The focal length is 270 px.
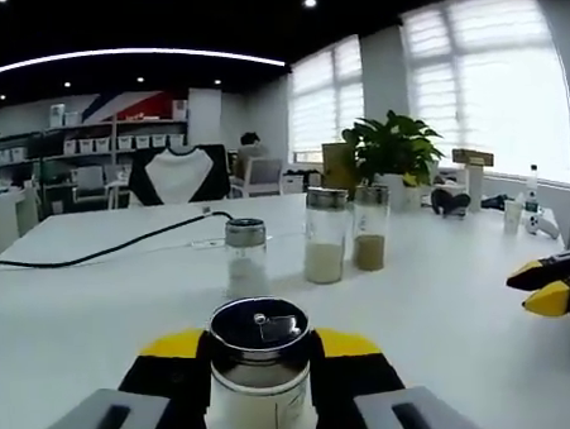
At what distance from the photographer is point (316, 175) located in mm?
3585

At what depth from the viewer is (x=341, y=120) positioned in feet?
10.896

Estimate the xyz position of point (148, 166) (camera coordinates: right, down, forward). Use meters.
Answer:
(-0.627, -0.224, 1.098)

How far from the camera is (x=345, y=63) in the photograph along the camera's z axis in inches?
120.75

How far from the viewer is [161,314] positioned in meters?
0.247

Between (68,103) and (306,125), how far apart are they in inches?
179.21

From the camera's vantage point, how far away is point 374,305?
0.928 feet

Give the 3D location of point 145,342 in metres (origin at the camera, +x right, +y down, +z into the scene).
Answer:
(-0.124, 0.117, 0.197)

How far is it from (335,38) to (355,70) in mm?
645

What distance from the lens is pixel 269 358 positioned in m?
0.092

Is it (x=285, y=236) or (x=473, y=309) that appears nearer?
(x=473, y=309)

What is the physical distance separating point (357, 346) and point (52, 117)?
5.504 m

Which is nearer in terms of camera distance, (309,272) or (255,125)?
(309,272)

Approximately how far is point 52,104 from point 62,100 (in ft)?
0.760

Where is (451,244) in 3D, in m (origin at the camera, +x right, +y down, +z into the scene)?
(0.372, 0.066, 0.504)

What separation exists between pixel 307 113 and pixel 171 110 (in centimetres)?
268.3

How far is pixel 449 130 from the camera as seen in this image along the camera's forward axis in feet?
6.779

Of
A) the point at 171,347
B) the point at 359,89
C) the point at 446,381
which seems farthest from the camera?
the point at 359,89

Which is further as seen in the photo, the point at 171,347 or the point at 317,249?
the point at 317,249

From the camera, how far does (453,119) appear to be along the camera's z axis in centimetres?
201.1

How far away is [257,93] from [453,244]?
17.642 feet

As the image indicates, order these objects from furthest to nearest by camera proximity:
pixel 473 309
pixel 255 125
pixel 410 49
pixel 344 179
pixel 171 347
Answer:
1. pixel 255 125
2. pixel 410 49
3. pixel 344 179
4. pixel 473 309
5. pixel 171 347

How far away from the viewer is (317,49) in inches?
135.11
